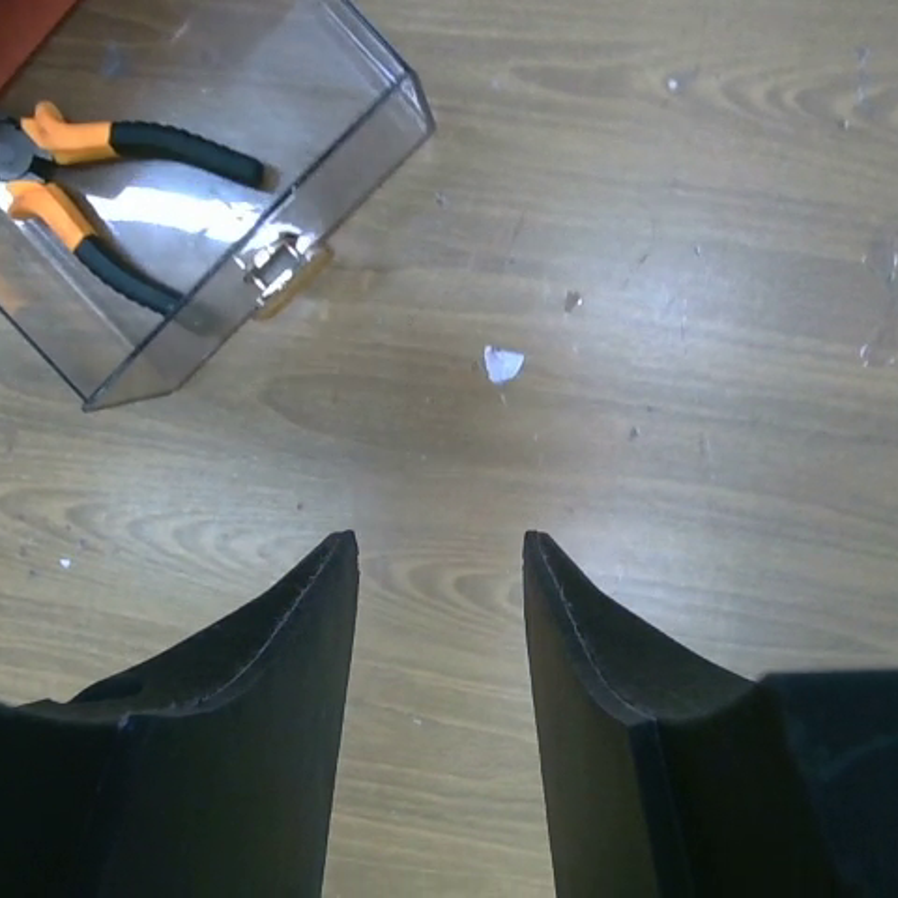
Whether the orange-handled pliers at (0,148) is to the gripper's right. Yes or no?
No.
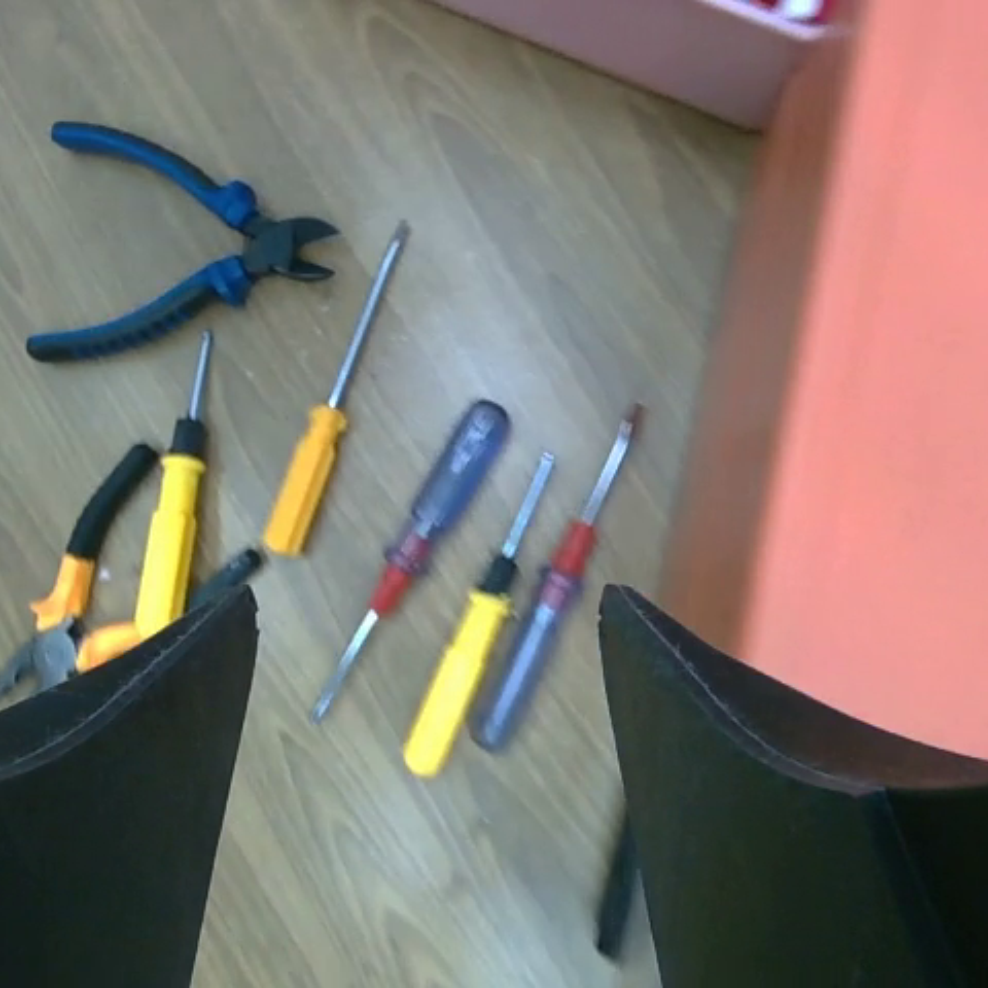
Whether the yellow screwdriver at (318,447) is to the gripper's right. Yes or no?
No.
